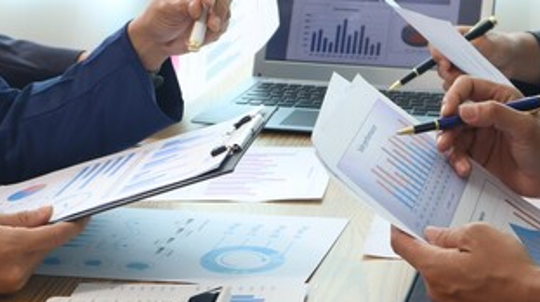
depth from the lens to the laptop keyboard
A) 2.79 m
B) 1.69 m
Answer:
B)
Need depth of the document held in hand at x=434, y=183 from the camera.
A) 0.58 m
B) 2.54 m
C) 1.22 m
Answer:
C)
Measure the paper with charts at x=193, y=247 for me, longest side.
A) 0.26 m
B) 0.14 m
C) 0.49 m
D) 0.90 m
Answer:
A)
